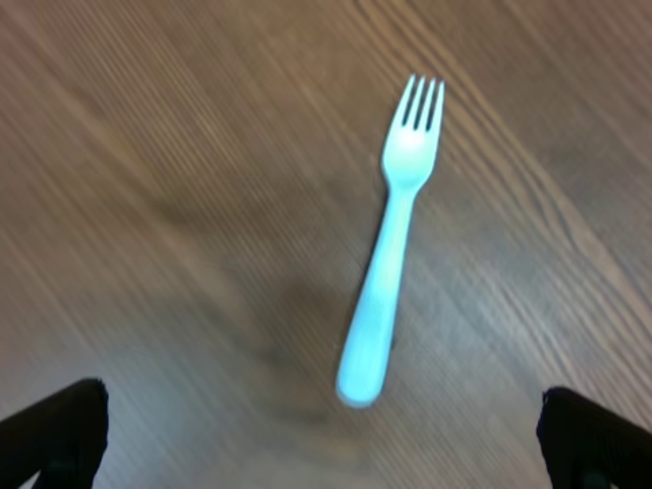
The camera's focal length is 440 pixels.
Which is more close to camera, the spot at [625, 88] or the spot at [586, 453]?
spot at [586, 453]
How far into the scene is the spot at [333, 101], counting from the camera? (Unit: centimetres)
22.6
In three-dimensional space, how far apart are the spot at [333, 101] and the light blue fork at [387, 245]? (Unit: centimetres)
8.0
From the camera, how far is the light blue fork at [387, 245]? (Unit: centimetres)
21.1
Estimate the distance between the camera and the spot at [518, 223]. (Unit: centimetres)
22.1
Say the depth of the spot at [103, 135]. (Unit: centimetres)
22.7
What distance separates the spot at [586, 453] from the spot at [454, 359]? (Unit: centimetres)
14.0
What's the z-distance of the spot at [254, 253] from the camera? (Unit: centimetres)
22.2
